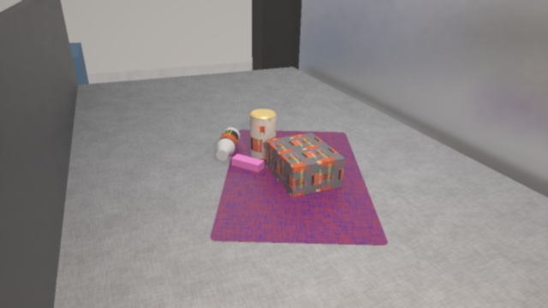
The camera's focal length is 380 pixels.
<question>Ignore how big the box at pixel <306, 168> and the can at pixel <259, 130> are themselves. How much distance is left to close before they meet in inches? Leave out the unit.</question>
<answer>1.0</answer>
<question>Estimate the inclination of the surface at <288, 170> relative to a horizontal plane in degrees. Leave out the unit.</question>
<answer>90</answer>
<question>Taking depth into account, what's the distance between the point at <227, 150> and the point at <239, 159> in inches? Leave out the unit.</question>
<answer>1.7</answer>
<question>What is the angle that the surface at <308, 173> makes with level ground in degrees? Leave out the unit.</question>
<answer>90</answer>
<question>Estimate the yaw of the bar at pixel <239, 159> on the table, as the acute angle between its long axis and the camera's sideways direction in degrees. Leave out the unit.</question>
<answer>28</answer>
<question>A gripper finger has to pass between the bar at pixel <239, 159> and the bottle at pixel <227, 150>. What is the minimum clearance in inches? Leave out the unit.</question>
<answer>0.4</answer>
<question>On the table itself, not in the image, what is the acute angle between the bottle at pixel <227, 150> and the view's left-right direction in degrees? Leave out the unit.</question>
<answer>85</answer>
